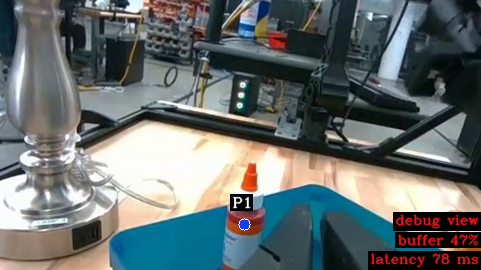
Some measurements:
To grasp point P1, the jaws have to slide left.
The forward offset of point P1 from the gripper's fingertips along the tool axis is 19.0cm.
